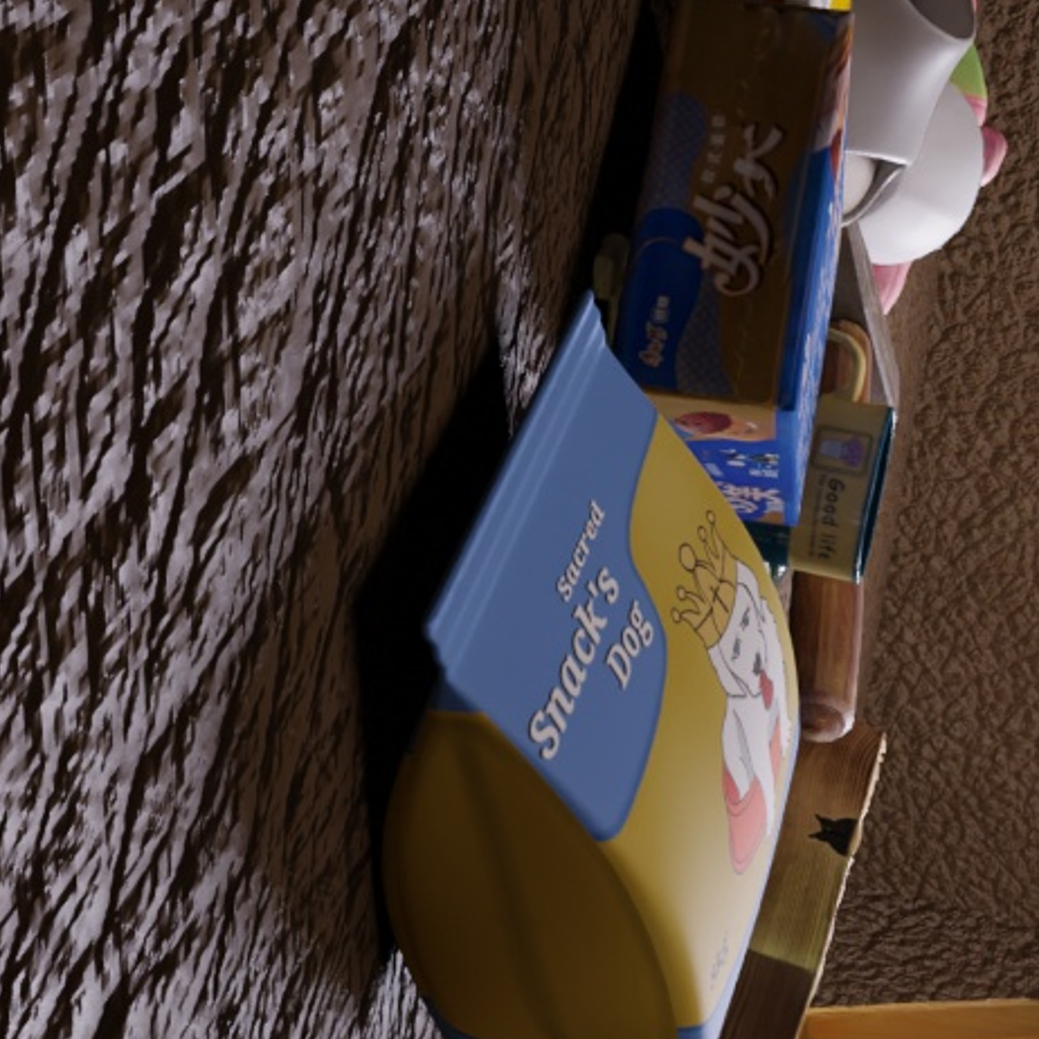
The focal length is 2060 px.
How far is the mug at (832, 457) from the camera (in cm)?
95.7
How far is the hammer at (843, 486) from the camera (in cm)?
106.7
